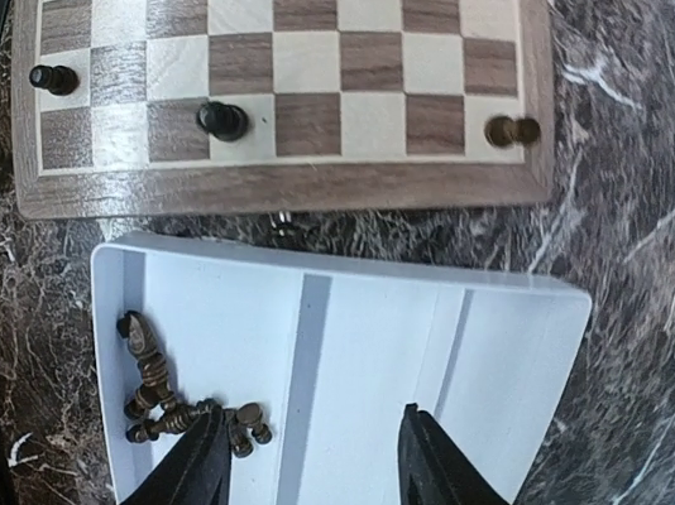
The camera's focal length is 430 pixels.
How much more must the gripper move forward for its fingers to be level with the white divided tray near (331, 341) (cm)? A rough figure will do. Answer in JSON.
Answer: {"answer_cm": 12}
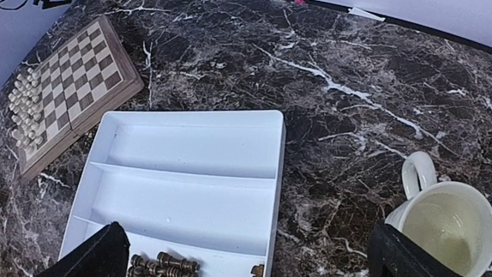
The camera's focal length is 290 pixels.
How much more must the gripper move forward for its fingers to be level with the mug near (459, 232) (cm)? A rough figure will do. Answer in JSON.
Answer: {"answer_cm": 8}
